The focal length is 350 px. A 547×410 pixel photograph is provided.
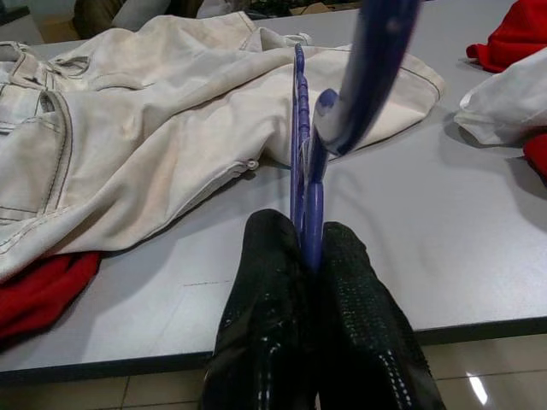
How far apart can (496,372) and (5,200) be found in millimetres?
954

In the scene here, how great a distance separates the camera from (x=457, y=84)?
34.8 centimetres

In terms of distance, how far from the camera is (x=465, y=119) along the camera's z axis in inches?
10.38

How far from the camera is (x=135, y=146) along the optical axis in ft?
0.831

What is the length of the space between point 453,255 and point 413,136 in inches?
5.01

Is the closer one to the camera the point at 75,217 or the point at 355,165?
the point at 75,217

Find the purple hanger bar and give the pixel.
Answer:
(301, 127)

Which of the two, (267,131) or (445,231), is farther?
(267,131)

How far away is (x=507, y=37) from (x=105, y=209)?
434 mm

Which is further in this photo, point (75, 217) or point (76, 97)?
point (76, 97)

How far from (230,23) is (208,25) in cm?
3.7

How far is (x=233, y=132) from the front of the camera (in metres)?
0.261

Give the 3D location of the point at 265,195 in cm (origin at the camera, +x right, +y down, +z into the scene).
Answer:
(-0.7, -0.6, 23.2)

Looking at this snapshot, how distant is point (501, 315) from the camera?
15.8 centimetres

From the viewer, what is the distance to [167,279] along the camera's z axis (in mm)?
189

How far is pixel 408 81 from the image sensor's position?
314 mm

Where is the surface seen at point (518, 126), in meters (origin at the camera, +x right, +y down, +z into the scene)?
(0.172, -0.055, 0.243)

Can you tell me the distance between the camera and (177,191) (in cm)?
22.8
